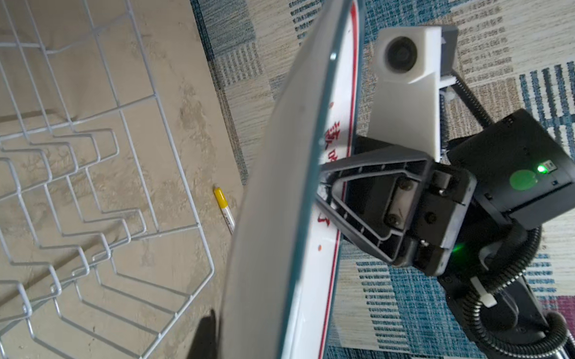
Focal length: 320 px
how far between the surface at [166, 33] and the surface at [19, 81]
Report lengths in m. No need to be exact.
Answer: roughly 0.29m
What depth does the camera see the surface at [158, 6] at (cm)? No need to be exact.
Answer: Close to 52cm.
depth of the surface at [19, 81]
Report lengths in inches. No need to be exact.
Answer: Around 11in.
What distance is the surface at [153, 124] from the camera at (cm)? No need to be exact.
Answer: Around 47cm.
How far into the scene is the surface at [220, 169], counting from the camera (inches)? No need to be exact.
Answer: Roughly 25in.
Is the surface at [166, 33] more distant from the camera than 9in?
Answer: yes
